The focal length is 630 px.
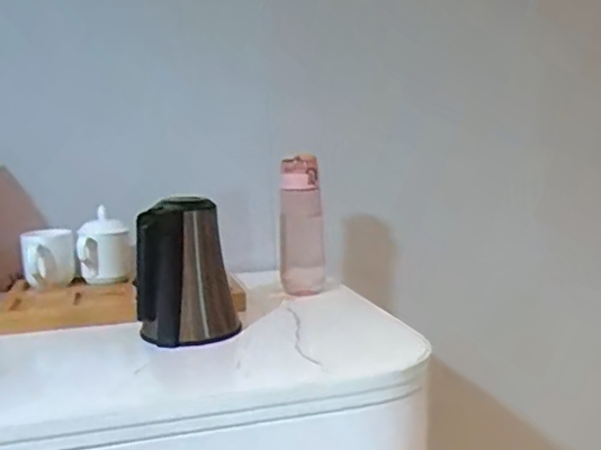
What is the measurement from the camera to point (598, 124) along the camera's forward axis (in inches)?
62.59

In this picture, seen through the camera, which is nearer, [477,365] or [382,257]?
[382,257]

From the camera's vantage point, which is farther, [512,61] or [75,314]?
[512,61]

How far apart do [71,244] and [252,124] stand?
713mm

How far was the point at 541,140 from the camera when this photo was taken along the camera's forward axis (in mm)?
1610

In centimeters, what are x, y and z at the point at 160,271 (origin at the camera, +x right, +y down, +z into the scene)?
(-17.5, 5.8, 79.1)

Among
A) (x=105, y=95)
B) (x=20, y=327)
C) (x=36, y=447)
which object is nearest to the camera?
(x=36, y=447)

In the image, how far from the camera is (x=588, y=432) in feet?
5.386

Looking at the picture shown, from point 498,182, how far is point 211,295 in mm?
1067

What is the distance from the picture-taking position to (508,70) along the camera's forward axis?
1.565 metres

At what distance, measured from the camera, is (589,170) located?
5.291ft

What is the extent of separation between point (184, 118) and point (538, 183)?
3.005ft

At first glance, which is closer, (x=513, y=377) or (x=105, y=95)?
(x=105, y=95)

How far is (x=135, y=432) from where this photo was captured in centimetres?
65.4

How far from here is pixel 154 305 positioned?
79.9cm

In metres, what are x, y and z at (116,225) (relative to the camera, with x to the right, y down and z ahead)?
(-0.297, 0.001, 1.025)

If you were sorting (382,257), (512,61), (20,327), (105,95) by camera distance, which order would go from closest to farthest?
(20,327)
(105,95)
(382,257)
(512,61)

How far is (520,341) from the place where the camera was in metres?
1.669

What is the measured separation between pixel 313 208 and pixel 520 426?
2.983 feet

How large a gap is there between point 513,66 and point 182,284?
110.8cm

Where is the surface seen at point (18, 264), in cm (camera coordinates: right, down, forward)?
(-46.3, 6.6, 104.3)

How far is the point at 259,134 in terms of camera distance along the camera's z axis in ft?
5.379

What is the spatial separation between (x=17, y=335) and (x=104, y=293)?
0.485 ft
